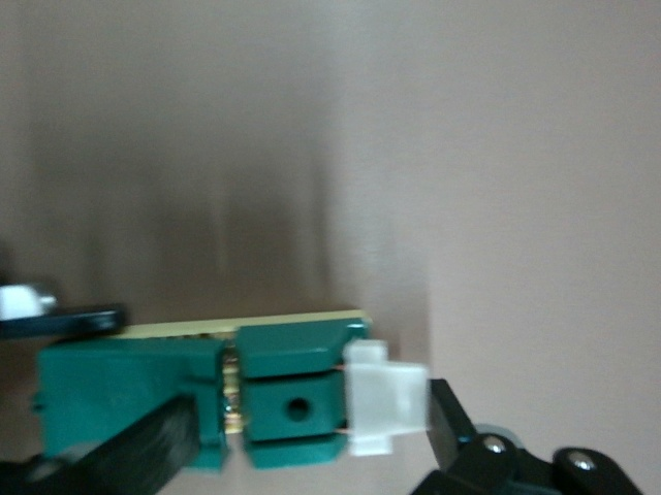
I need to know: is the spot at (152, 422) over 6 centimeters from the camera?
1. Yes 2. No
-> 1
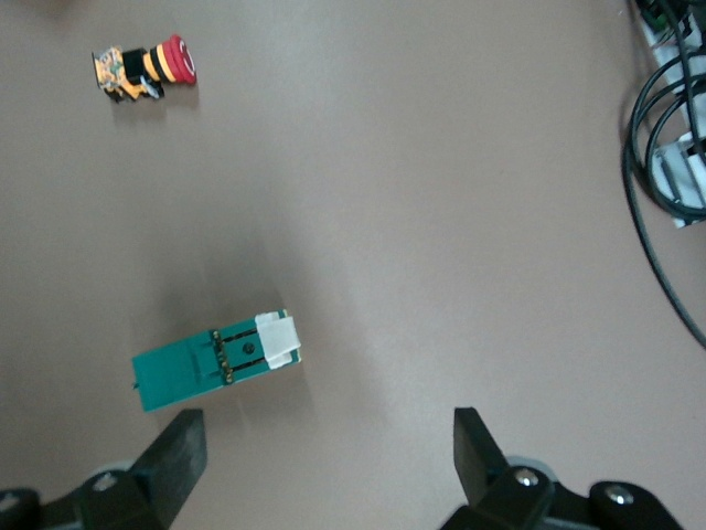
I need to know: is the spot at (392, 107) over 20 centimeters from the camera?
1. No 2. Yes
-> 2
